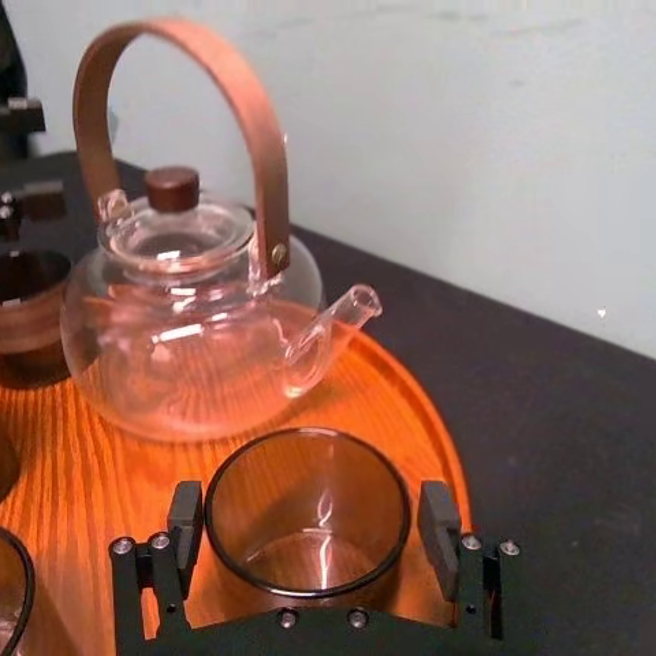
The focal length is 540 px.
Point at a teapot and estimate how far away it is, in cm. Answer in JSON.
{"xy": [197, 334], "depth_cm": 25.2}
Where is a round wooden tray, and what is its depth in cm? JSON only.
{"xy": [93, 485], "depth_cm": 25.9}
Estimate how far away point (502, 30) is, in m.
0.32
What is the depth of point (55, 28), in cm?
73.0
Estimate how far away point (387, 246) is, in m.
0.46
